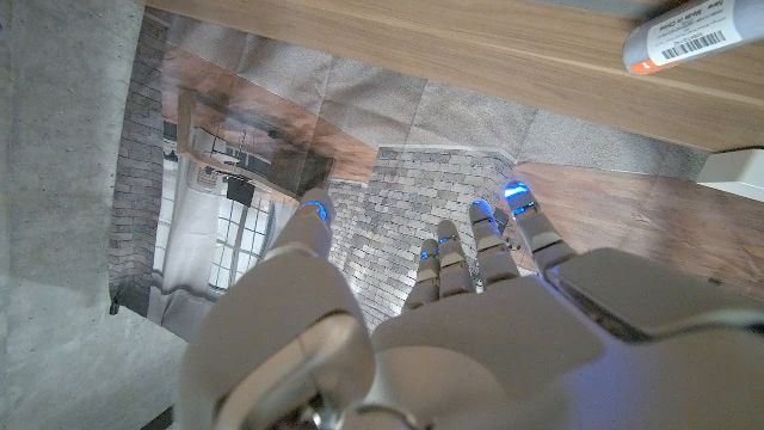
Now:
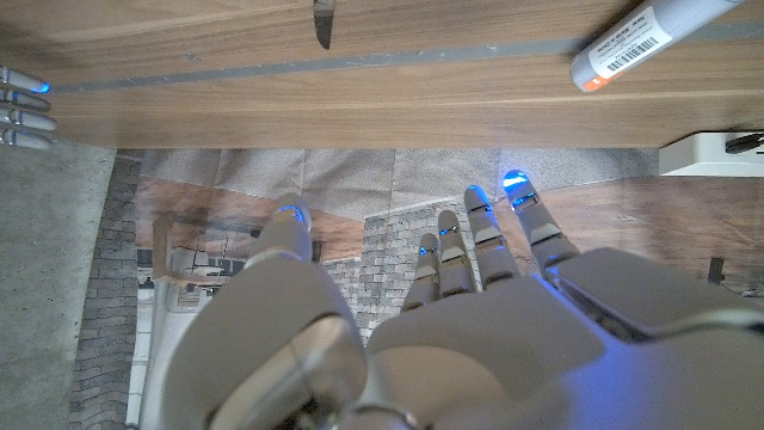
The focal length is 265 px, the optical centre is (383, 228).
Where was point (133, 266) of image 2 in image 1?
[159, 136]
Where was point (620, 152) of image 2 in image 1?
[665, 146]
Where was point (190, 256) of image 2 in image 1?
[210, 140]
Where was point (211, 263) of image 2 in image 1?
[229, 152]
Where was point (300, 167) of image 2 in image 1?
[324, 74]
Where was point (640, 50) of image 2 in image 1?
[703, 43]
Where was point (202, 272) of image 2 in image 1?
[220, 159]
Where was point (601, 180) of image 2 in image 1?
[631, 172]
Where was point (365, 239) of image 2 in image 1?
[375, 168]
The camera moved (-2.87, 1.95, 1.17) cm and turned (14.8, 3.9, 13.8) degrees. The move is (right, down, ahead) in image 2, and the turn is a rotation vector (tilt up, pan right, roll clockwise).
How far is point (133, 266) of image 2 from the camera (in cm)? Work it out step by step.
In image 1: (159, 136)
Lens distortion: small, but non-square pixels can throw off triangulation
Depth by eye ≈ 69.7 cm
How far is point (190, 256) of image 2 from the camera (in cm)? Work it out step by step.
In image 1: (210, 140)
Lens distortion: small
With the camera's turn undone = (210, 140) rotated by (-14.8, -3.9, -13.8) degrees = (181, 254)
Disparity in x = 181 − 190 = -9 px, too small to triangulate
Depth by eye ≈ 64.6 cm
